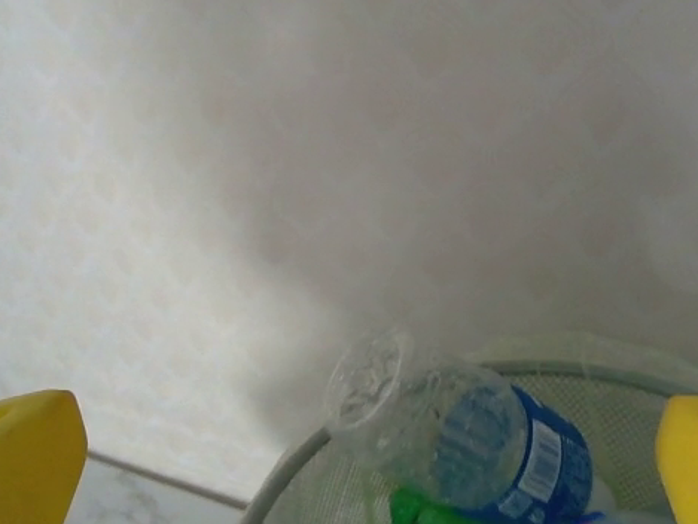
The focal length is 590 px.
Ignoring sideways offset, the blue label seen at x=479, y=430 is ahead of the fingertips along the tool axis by 12.2 centimeters.
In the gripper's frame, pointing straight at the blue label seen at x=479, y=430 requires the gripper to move down.
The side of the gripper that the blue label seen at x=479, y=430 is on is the right.
